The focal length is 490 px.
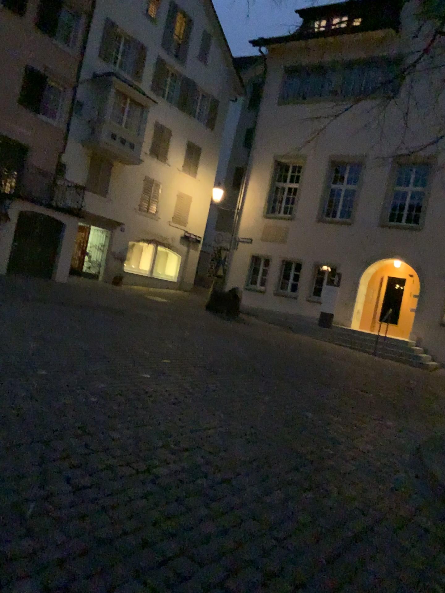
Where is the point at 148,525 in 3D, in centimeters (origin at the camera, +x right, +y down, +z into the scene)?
(-36, 116, 242)

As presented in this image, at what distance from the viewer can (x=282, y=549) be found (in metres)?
2.47

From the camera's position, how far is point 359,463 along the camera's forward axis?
415 centimetres

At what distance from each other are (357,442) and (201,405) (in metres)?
1.56

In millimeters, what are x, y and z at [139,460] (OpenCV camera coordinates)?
(-541, 1119, 3219)

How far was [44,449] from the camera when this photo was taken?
309 cm

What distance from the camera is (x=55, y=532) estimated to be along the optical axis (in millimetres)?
2205

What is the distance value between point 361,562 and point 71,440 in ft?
6.39

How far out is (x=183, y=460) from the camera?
338cm

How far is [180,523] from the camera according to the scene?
8.22ft

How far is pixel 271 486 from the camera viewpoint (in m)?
3.24

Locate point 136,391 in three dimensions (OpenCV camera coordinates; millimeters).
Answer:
(-849, 1014, 4918)

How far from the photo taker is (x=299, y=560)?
7.84 feet

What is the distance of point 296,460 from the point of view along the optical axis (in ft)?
12.7
